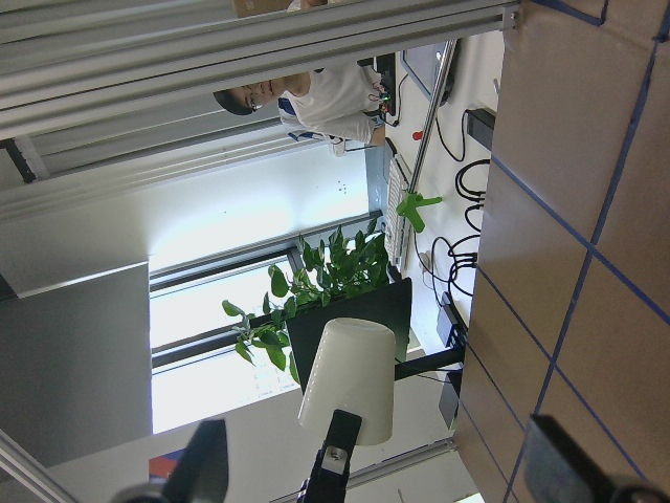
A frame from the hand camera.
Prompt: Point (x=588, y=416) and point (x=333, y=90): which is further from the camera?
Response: Point (x=333, y=90).

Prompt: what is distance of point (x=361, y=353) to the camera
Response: About 440 mm.

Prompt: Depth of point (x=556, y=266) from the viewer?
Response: 682 mm.

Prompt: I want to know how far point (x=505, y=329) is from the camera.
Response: About 891 mm from the camera.

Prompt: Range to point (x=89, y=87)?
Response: Looks like 507 mm.

